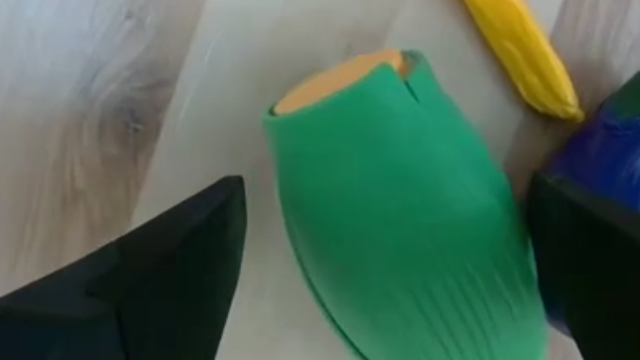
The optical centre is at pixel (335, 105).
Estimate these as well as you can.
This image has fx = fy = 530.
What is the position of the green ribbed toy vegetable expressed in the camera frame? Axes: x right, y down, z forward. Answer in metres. (0.013, 0.024, 0.096)
